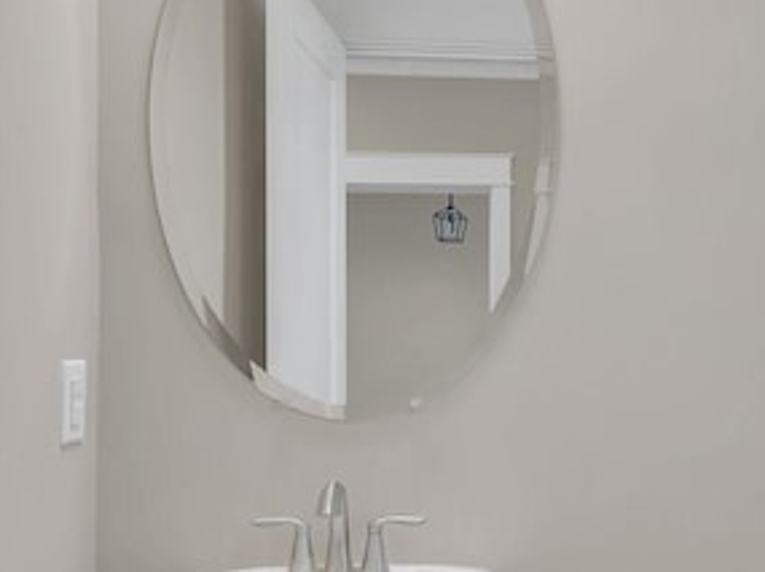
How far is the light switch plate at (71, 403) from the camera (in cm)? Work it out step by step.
Opposite edges: (73, 358), (72, 449)
True span ≈ 11.9 cm
Span in the image = √((73 - 72)² + (449 - 358)²) = 91 px
Focal length ≈ 1430 px
Distance from the camera = focal length · true span / span in the image = 1430 · 11.9 / 91 = 187.0 cm
